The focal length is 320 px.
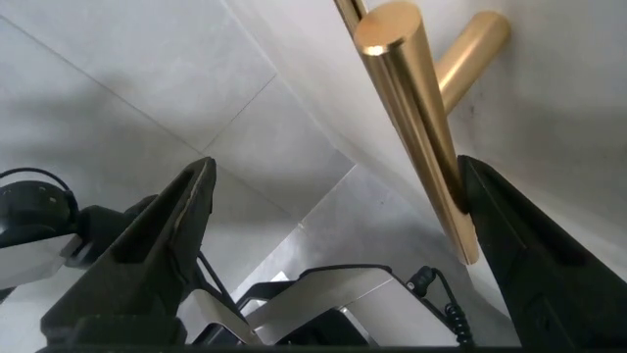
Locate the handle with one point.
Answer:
[411, 127]

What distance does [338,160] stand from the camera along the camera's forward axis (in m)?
0.805

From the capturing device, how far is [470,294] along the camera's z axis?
629 mm
